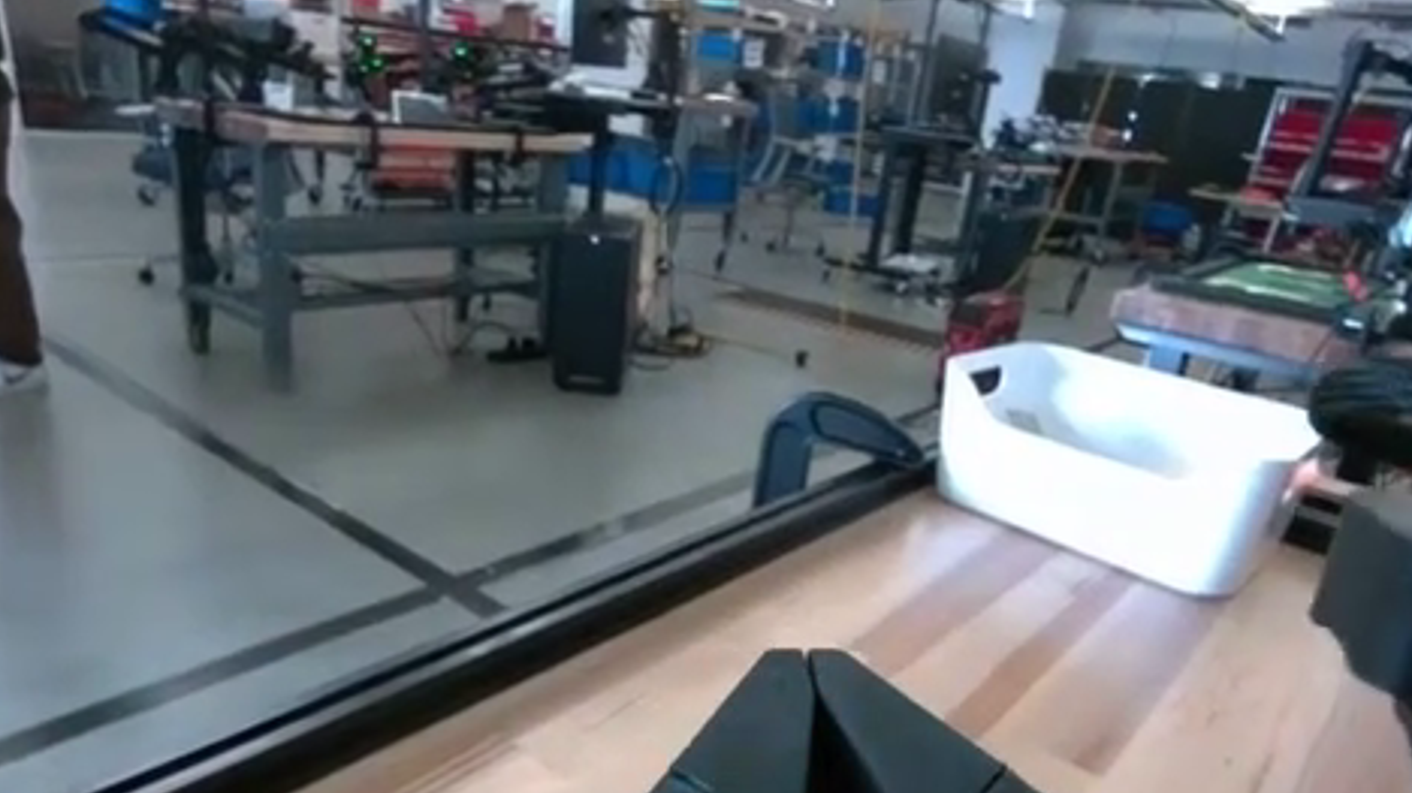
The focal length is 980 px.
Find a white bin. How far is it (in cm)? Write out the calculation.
Pixel: (1072, 462)
Opposite edges: (943, 421), (1290, 513)
Apparent span = sqrt((1290 - 943)**2 + (513 - 421)**2) = 359 px
True span ~ 18.6 cm
Distance = focal length * true span / apparent span = 980 * 18.6 / 359 = 50.8 cm
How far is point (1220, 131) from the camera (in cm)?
440.4
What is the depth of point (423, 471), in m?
2.842
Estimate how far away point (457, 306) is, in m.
4.289
